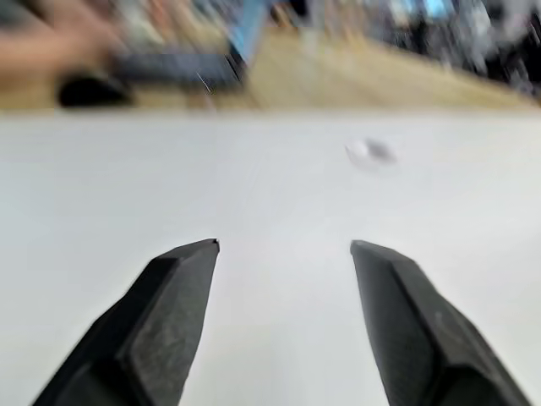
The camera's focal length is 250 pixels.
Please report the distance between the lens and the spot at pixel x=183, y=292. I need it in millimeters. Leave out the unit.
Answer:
72
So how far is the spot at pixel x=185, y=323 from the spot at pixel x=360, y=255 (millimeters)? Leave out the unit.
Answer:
62
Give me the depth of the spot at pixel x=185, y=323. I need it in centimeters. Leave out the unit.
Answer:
7.3
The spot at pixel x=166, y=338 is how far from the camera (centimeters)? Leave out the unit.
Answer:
6.3
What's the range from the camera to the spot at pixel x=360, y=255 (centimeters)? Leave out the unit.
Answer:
9.3
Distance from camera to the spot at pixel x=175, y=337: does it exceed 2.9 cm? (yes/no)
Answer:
Yes.
